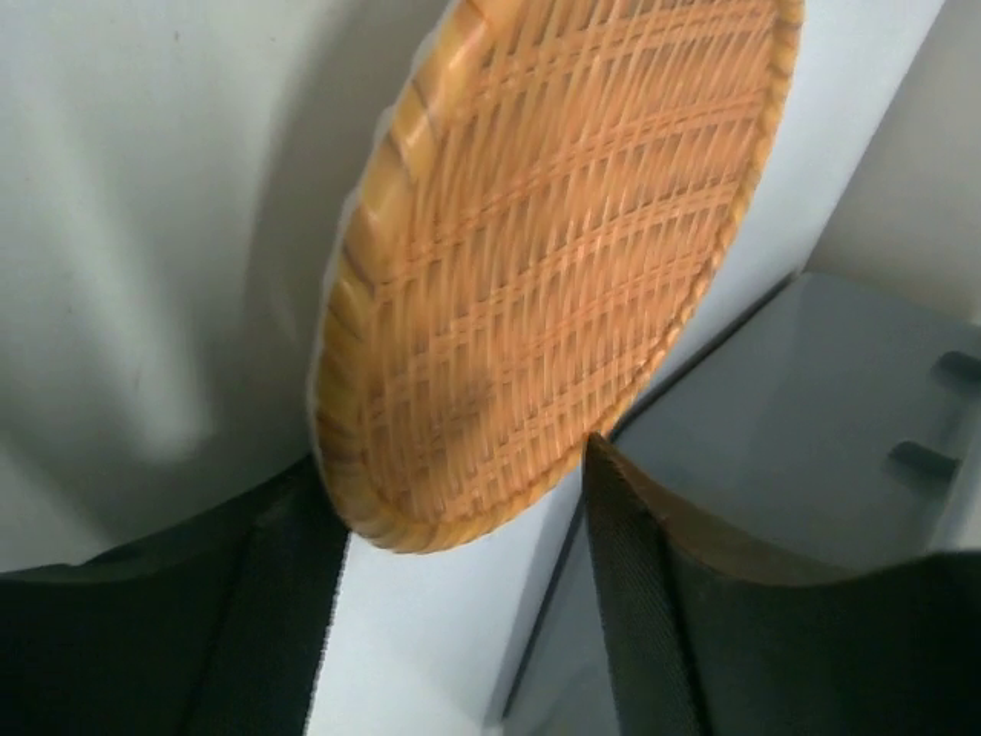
Moving straight along its axis, the tool tip reaches the level of the round woven disc after 4.2 centimeters.
Lining my fingers up with the round woven disc takes a sideways move of 2.2 centimeters right.
